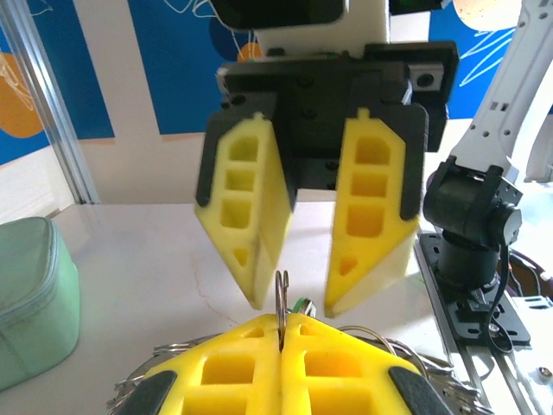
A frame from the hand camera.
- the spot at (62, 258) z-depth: 431 millimetres
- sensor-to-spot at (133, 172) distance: 798 millimetres
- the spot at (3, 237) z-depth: 449 millimetres
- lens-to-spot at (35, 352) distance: 346 millimetres
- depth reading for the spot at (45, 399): 331 millimetres
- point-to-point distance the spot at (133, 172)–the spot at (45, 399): 551 millimetres
